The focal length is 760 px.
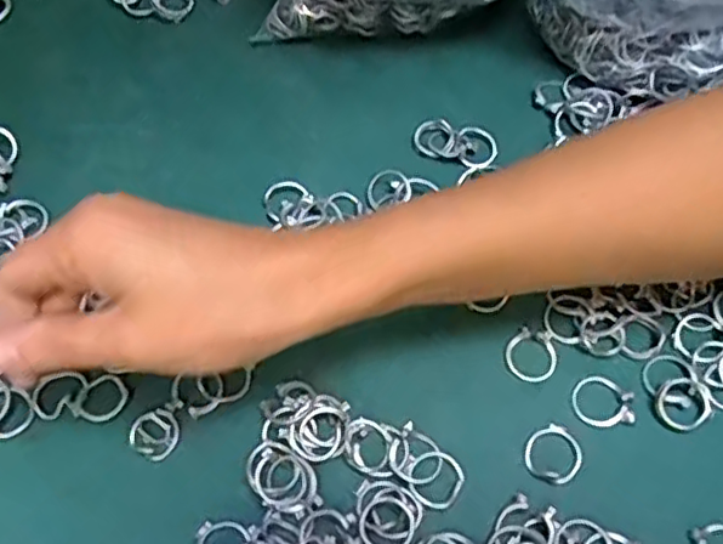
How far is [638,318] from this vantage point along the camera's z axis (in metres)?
0.330

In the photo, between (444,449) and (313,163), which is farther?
(313,163)

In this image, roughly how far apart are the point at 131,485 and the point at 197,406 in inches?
1.56

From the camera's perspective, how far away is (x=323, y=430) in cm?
30.7

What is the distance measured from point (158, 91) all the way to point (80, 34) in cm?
6.1

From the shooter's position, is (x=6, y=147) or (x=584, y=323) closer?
(x=584, y=323)

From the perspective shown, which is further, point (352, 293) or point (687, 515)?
point (687, 515)

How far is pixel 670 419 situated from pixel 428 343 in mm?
104

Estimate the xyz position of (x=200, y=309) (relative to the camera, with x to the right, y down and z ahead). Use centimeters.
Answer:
(-5.0, 1.1, 23.4)

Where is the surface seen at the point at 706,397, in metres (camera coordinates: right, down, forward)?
(0.143, 0.052, 0.314)

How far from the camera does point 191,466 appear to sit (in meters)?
0.306

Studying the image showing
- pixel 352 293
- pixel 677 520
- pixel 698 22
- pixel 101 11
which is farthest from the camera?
pixel 101 11

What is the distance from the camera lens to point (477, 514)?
0.960 ft

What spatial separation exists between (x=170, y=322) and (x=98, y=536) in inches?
4.48

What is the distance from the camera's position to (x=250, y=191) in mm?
366

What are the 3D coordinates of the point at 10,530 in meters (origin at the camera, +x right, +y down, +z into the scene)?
(-0.137, 0.101, 0.296)

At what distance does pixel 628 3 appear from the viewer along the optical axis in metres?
0.363

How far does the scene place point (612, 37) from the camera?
37.2 cm

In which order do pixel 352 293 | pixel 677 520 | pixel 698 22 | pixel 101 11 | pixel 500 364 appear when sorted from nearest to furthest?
pixel 352 293, pixel 677 520, pixel 500 364, pixel 698 22, pixel 101 11

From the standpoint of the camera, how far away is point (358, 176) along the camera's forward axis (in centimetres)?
36.9

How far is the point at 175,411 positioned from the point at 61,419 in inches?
1.87

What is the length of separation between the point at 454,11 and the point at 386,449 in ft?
0.748

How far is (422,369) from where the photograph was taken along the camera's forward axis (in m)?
0.324
